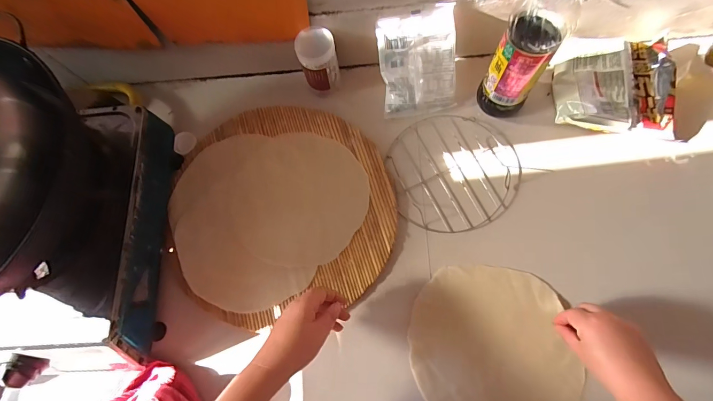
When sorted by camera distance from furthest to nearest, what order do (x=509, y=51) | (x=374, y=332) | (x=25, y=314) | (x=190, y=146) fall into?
(x=25, y=314) → (x=190, y=146) → (x=374, y=332) → (x=509, y=51)

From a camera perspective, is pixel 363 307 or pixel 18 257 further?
pixel 363 307

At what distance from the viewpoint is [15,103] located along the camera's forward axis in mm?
343

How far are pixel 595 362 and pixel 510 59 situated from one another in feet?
1.204

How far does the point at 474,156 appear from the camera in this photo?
0.536 m

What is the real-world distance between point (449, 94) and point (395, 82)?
8.7 cm

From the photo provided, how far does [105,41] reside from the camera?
49.8 centimetres

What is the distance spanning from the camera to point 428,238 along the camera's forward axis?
0.511m

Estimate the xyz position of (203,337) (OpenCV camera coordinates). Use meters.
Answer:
(-0.237, 0.211, 0.534)

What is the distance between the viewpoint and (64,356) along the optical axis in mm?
490

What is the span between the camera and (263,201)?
532 millimetres

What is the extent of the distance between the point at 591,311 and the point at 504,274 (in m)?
0.111

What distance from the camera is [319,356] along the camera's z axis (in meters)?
0.478

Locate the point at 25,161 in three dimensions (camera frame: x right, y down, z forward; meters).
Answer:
(-0.328, -0.038, 0.342)

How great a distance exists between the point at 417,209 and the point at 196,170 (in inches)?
14.08

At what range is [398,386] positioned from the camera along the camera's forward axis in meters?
0.464

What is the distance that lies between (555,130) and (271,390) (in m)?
0.536

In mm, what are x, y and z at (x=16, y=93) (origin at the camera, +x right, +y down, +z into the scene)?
(-344, -108, 349)

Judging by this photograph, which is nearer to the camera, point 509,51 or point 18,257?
point 18,257

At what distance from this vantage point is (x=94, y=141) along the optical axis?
47.4 centimetres

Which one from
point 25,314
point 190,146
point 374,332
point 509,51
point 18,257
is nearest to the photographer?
point 18,257

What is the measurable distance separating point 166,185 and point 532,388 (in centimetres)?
59.9
